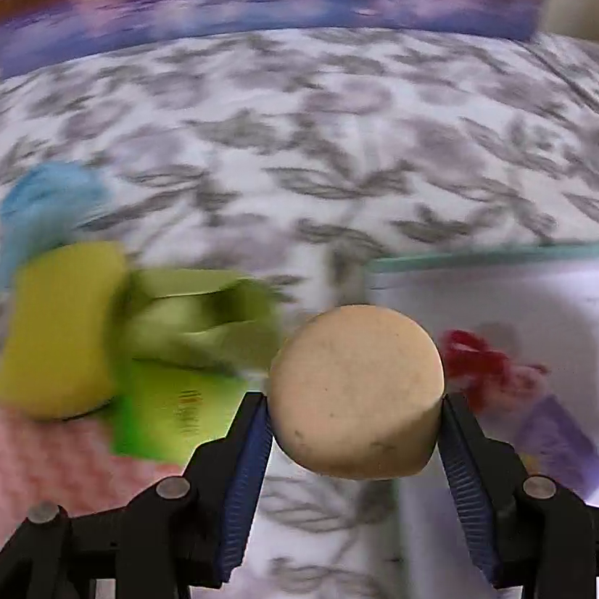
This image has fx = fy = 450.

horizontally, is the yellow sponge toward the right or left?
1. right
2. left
2.
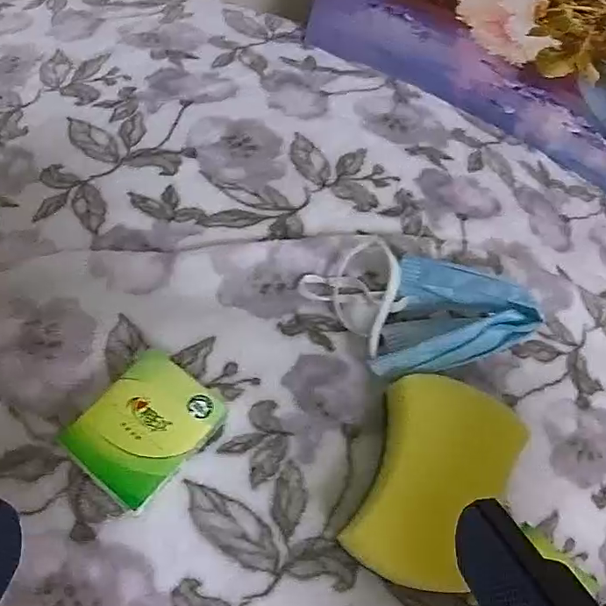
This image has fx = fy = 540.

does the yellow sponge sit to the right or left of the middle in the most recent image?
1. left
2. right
2.
